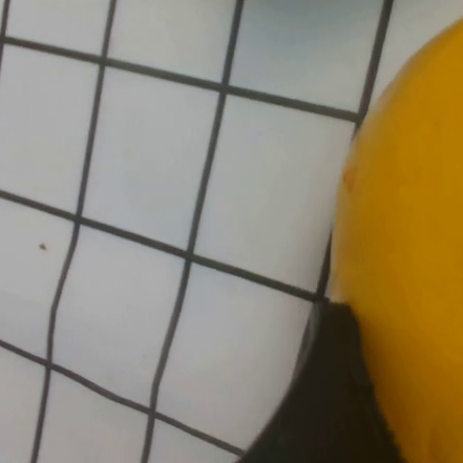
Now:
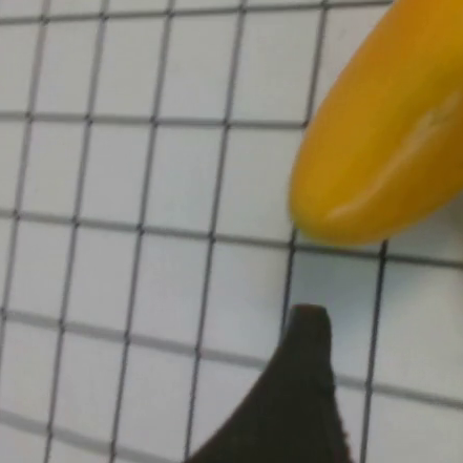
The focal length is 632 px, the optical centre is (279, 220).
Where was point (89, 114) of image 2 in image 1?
out of view
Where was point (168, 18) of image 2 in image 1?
out of view
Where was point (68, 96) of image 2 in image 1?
out of view
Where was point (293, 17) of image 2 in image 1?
out of view
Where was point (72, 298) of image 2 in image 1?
out of view
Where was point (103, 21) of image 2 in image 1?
out of view
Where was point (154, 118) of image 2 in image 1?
out of view
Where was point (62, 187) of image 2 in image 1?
out of view
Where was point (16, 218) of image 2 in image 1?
out of view
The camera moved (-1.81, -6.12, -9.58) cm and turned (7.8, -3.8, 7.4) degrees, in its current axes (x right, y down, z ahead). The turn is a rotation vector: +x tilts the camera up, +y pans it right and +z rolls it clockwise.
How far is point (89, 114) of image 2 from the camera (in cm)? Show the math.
Same point in image 1: out of view, so can't triangulate
Estimated depth ≈ 35.3 cm
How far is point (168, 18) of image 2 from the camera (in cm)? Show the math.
Same point in image 1: out of view, so can't triangulate
Estimated depth ≈ 32.9 cm
